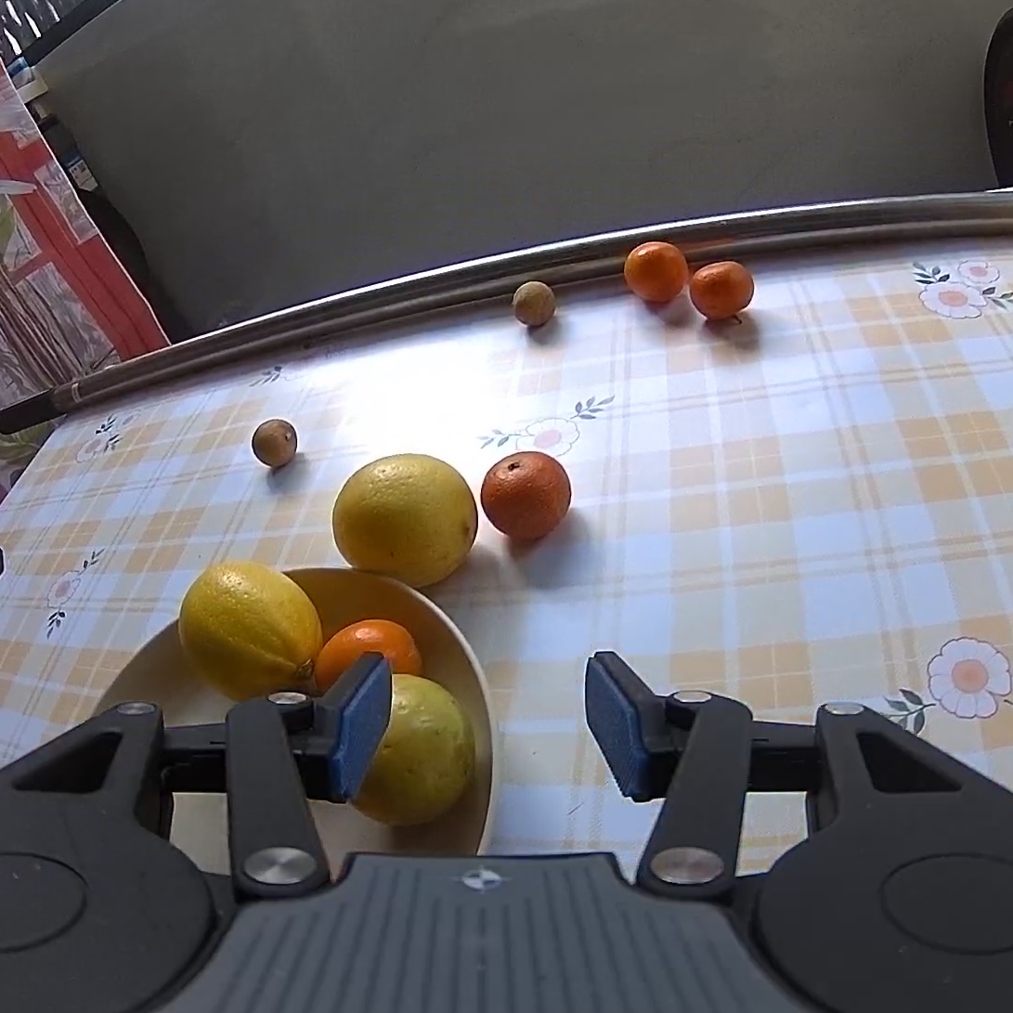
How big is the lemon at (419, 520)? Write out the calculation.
Actual size: about 5.8 cm
Edges: (338, 494), (474, 538)
Size in pixels = sqrt((474 - 338)^2 + (538 - 494)^2) = 143 px
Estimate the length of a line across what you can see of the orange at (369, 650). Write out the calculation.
Actual size: about 3.7 cm
Edges: (315, 659), (415, 644)
Size in pixels = sqrt((415 - 315)^2 + (659 - 644)^2) = 101 px
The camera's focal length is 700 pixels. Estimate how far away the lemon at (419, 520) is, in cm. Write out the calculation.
Distance = focal length * actual size / size in pixels = 700 * 5.8 / 143 = 28.4 cm
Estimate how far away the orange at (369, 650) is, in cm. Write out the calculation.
Distance = focal length * actual size / size in pixels = 700 * 3.7 / 101 = 25.6 cm
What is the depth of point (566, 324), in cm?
40.3
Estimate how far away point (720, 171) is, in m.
1.252
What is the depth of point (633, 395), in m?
0.338
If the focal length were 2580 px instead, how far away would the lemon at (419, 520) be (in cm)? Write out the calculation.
Distance = focal length * actual size / size in pixels = 2580 * 5.8 / 143 = 104.6 cm
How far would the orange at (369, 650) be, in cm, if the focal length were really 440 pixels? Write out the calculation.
Distance = focal length * actual size / size in pixels = 440 * 3.7 / 101 = 16.1 cm
